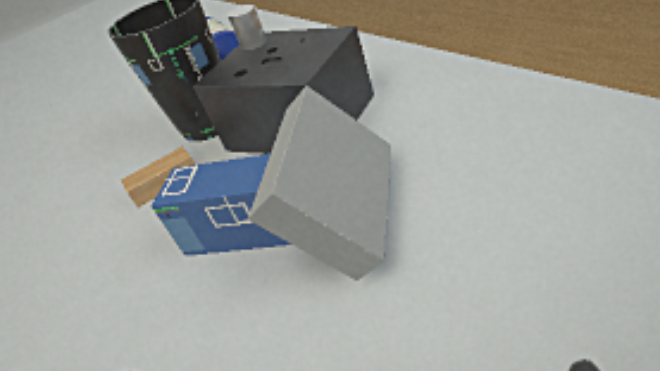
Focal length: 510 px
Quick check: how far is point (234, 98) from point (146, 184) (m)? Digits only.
0.121
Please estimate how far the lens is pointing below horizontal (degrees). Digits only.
37
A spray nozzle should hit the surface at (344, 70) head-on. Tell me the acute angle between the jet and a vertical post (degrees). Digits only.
90
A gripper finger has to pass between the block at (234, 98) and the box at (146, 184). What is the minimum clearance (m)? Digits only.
0.035
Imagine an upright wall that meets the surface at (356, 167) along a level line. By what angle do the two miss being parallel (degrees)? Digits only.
38
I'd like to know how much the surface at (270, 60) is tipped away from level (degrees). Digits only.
1
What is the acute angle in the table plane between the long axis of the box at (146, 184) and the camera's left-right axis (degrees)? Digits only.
32
